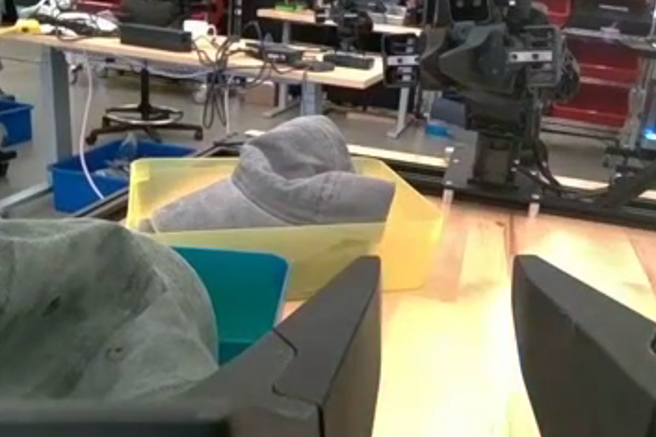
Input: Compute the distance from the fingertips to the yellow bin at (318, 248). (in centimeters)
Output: 37.9
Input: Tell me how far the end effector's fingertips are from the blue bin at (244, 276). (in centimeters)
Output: 32.0
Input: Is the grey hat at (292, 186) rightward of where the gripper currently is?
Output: No
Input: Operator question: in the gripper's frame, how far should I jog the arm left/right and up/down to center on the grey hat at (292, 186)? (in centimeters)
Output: left by 9.5; down by 11.5
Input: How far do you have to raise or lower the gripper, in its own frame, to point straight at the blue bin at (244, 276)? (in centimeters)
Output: down by 14.2
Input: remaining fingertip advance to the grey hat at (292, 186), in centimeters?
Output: 36.4
